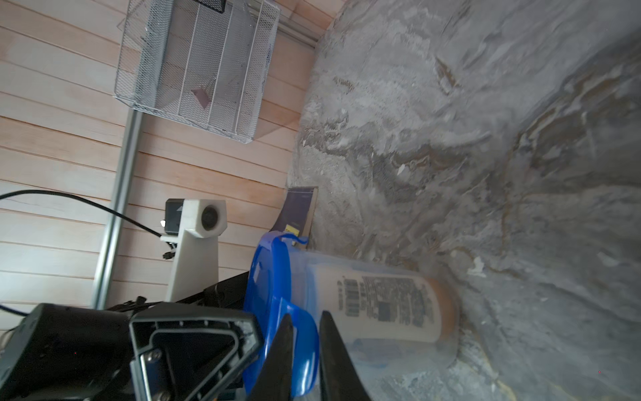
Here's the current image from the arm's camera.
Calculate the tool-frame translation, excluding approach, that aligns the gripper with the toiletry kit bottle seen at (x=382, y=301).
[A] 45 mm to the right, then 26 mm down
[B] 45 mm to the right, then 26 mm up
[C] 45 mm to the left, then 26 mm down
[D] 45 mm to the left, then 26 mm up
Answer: [A]
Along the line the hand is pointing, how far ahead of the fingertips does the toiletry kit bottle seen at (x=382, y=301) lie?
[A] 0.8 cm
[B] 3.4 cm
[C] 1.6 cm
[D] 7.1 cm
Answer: [B]
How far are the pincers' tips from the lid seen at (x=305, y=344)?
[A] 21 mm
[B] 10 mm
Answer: [B]
